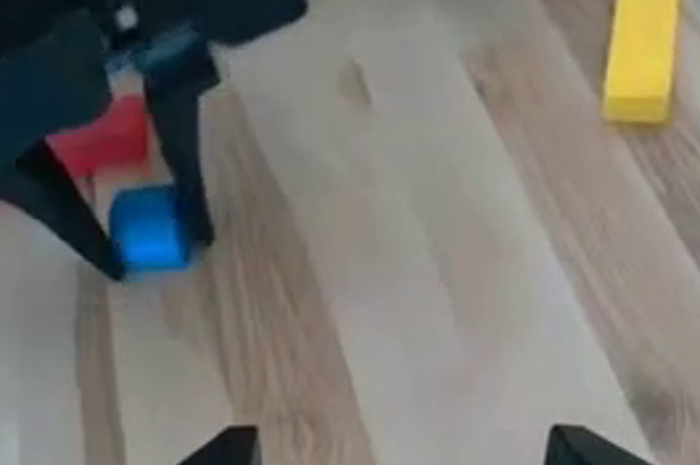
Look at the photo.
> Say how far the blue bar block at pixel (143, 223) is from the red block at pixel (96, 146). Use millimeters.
Looks like 66 mm.
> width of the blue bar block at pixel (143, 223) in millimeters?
I'd put it at 29 mm.
